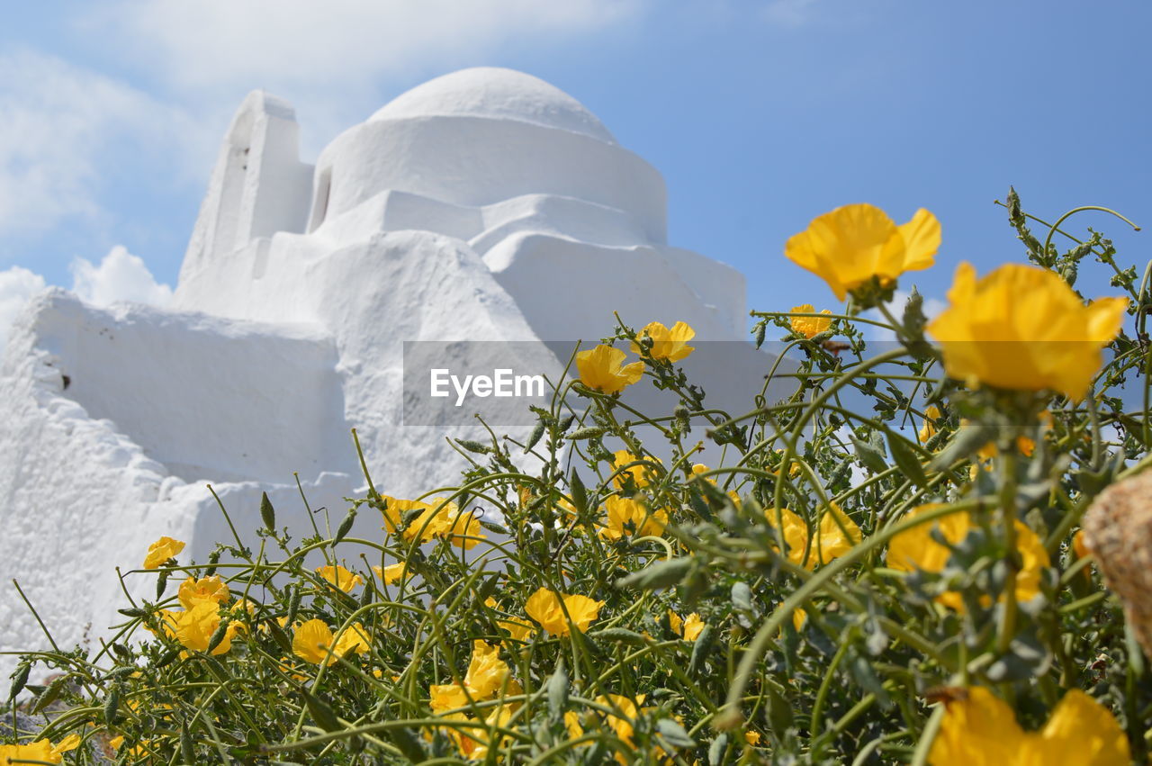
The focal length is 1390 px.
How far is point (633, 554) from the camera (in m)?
0.59
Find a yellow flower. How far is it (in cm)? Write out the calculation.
Pixel: (1024, 329)
Endpoints: (932, 320), (1114, 337)
Apparent span = sqrt((1114 - 932)**2 + (337 - 320)**2) = 183 px
True span ~ 6.5 cm
Distance = focal length * true span / apparent span = 1390 * 6.5 / 183 = 49.4 cm
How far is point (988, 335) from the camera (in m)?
0.49
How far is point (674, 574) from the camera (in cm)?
51.2
